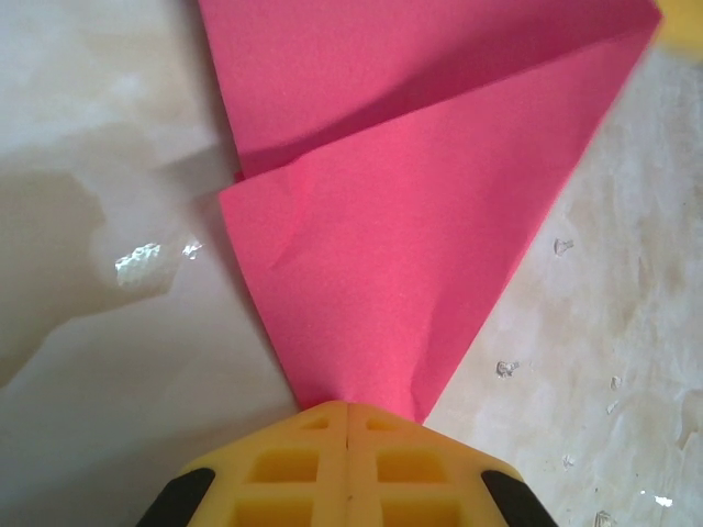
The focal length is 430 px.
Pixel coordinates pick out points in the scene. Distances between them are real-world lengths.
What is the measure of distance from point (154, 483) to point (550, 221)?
143 mm

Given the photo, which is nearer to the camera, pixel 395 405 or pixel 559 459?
pixel 395 405

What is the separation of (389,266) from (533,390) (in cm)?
7.8

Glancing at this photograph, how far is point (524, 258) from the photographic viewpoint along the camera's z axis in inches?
5.60

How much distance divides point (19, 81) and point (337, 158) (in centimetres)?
5.7

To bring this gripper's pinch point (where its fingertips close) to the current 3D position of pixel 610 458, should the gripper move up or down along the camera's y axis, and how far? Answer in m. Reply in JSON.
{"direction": "down", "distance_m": 0.045}

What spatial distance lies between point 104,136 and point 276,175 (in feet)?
0.099

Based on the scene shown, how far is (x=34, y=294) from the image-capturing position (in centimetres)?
6.4

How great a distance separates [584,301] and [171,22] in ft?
0.538

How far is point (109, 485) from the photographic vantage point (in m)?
0.070

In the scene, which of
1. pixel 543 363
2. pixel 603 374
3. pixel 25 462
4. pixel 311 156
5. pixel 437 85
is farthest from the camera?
pixel 603 374

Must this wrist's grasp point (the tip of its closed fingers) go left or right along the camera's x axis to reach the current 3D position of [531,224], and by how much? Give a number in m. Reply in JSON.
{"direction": "right", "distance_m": 0.056}

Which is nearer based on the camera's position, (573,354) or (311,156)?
(311,156)

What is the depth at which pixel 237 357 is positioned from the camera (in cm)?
8.3

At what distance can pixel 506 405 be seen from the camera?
0.441ft

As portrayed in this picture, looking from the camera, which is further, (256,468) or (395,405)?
(395,405)

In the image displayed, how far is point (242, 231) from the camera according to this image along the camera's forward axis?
0.083 meters

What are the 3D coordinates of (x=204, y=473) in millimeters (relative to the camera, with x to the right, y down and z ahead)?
(-20, 30, 62)

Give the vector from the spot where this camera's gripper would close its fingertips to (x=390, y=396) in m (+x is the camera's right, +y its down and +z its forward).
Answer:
(0.010, -0.003, 0.009)

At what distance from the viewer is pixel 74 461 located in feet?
0.220

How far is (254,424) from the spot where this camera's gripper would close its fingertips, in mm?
21

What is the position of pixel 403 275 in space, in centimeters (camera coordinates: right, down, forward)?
(1.4, 0.2, 10.6)

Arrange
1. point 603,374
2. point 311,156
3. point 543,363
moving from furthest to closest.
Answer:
point 603,374 → point 543,363 → point 311,156

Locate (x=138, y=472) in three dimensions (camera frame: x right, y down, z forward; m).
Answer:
(-0.035, 0.035, 0.072)

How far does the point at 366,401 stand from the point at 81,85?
0.082 metres

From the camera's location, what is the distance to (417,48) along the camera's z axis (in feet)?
0.358

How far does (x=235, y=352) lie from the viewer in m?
0.083
